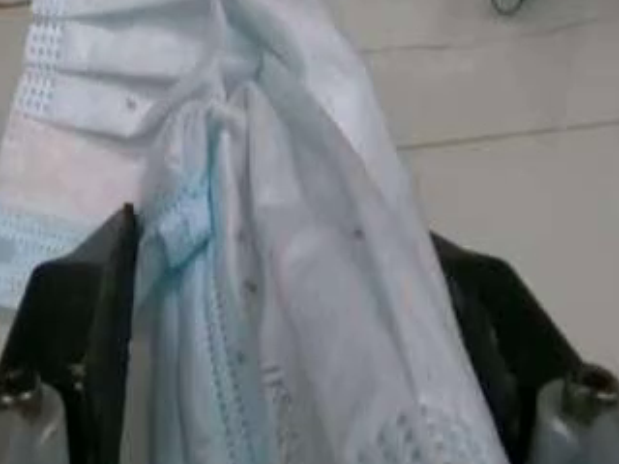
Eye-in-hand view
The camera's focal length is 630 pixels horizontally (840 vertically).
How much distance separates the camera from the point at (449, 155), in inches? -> It's roughly 6.5 inches from the lens.
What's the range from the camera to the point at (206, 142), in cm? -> I'd estimate 14.6 centimeters.
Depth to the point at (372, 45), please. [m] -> The depth is 0.202 meters.
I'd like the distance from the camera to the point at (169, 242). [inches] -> Its depth is about 5.4 inches.
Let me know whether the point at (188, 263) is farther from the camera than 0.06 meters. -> yes
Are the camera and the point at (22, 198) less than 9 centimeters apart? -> no
